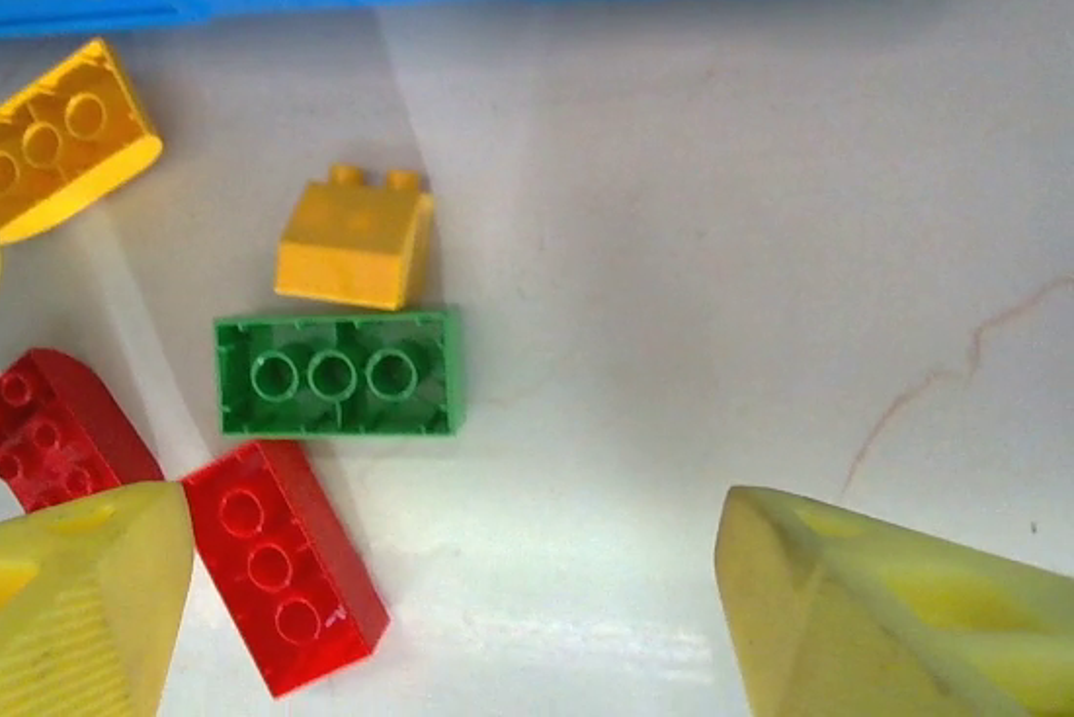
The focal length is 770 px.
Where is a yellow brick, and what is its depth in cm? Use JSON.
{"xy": [73, 135], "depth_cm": 21.5}
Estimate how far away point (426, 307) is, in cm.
20.2
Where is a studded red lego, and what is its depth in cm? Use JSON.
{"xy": [286, 569], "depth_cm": 20.5}
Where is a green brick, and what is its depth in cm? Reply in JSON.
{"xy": [377, 374], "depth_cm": 19.8}
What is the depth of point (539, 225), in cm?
20.9
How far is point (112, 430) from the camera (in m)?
0.226
